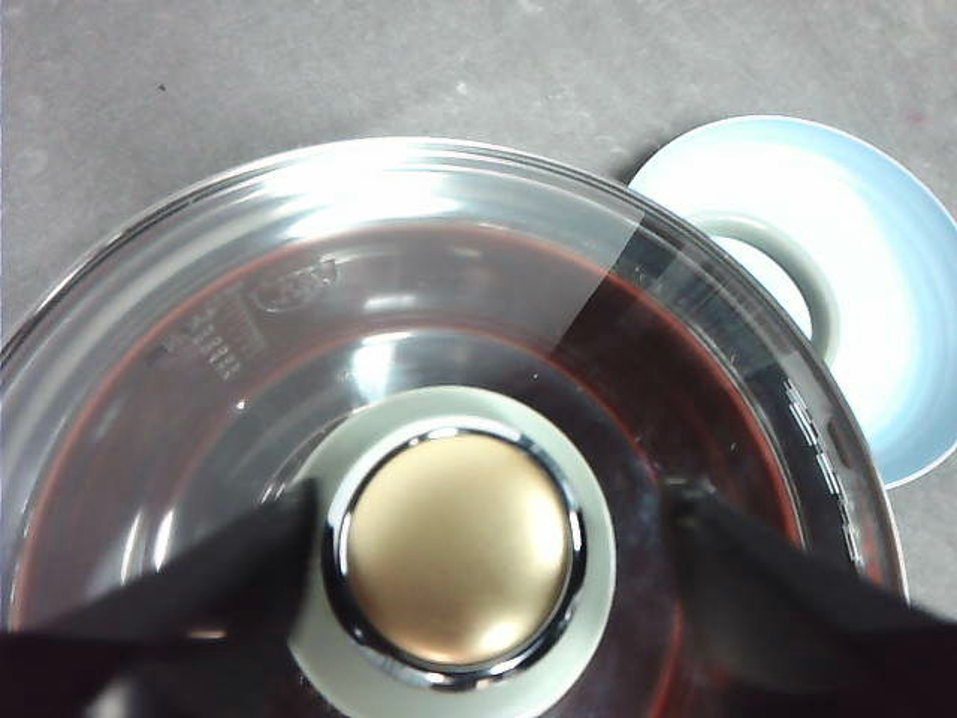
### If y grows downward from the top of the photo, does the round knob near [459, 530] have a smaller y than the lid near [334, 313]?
no

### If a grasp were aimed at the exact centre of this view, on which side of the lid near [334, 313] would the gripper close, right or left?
right

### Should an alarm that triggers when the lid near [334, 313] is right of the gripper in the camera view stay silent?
yes

